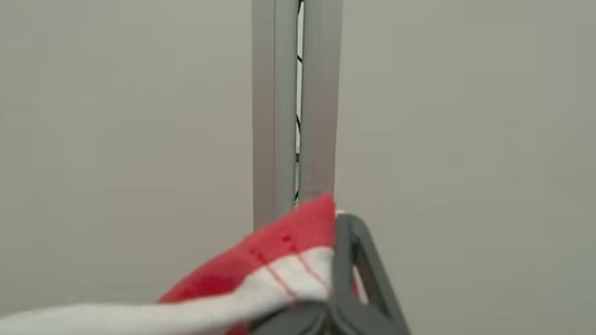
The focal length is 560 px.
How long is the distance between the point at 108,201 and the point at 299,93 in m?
0.20

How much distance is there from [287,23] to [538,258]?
11.16 inches

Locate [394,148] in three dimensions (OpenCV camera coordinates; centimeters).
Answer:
(8.0, -1.6, 46.0)

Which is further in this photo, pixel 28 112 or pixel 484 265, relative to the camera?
pixel 28 112

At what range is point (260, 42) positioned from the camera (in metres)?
0.46

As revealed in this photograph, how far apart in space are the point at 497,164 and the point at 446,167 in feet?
0.13

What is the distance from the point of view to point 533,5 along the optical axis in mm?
412

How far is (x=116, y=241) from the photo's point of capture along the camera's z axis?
52.1cm

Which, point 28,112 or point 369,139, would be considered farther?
point 28,112

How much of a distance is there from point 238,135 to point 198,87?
0.05 meters

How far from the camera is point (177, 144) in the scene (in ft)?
1.60

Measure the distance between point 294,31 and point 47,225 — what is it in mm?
295

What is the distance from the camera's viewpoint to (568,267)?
44.8cm

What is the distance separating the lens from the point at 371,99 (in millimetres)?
456

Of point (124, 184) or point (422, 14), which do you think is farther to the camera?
point (124, 184)

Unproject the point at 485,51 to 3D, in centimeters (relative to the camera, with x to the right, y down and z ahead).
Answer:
(14.5, -9.0, 42.7)

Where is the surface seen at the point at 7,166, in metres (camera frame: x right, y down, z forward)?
(-0.269, -0.001, 0.525)

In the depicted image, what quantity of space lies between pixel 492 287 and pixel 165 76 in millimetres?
331

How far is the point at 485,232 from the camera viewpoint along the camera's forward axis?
0.46m

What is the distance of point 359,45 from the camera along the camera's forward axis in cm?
44.8

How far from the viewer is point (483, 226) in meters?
0.46
